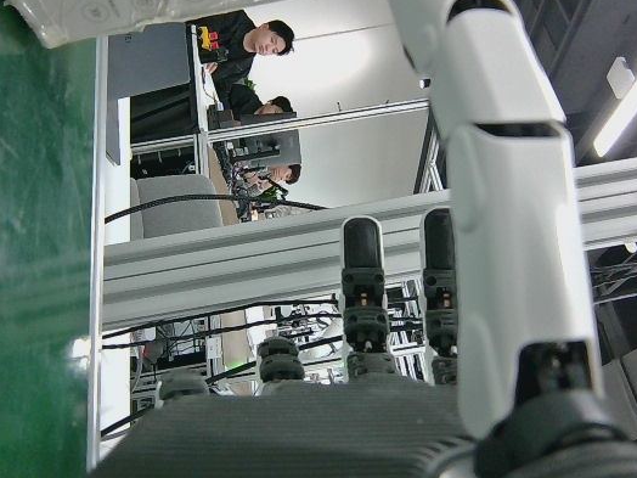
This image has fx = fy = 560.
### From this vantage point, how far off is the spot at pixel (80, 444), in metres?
0.235 m

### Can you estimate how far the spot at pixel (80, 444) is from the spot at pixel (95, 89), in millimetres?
202 mm

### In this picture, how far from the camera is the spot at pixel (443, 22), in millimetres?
97 mm

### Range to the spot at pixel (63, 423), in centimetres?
22.0 cm

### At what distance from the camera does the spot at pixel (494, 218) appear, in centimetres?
8.2 cm

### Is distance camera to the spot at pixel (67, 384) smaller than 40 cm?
Yes

